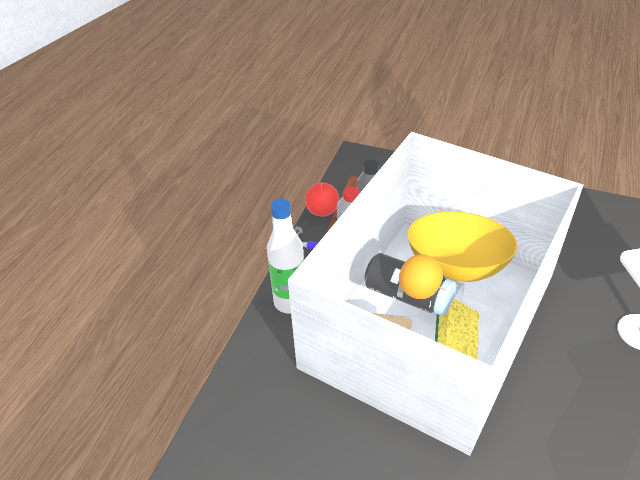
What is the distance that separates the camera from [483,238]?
108.5 cm

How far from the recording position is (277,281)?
3.470 feet

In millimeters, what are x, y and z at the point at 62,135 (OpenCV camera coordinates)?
(-1165, -473, 2843)

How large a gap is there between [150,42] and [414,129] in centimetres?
160.7

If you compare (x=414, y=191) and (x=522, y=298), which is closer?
(x=522, y=298)

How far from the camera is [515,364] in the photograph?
40.30 inches

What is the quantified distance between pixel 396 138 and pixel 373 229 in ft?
5.624

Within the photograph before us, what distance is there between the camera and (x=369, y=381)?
3.063 feet

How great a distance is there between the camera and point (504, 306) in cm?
110.4

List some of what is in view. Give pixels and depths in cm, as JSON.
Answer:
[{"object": "jar", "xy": [389, 285], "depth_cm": 98.5}, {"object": "bottle", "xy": [283, 253], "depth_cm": 100.9}]

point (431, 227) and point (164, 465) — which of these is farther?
point (431, 227)

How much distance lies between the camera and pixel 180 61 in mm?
3281

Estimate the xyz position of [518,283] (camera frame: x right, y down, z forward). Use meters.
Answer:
(0.360, 0.079, 1.140)

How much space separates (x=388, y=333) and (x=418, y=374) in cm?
7.7

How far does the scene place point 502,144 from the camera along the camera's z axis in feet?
8.832

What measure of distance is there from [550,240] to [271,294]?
50.2 cm

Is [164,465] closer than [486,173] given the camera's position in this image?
Yes

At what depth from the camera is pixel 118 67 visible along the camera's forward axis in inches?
128.24
